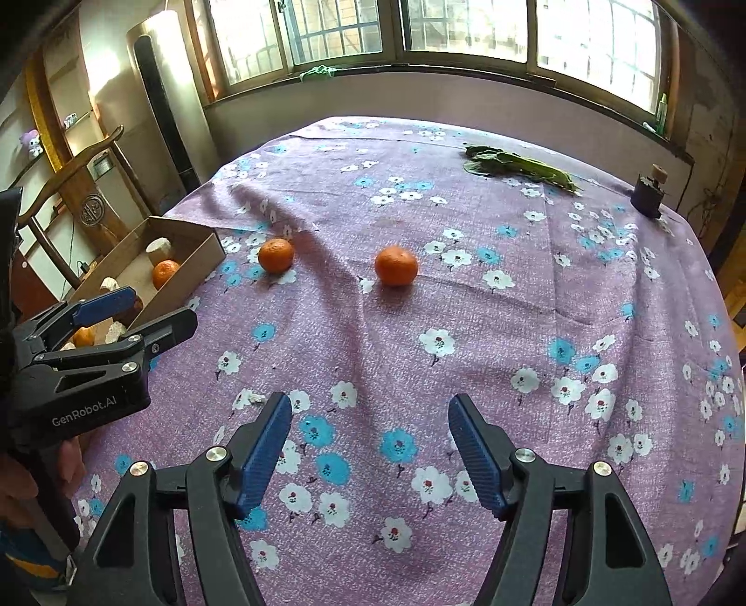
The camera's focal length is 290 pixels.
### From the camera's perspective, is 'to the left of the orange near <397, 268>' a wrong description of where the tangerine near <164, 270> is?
no

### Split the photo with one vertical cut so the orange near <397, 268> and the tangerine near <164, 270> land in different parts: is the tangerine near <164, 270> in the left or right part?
left

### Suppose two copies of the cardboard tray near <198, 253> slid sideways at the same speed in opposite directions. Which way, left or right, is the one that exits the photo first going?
left

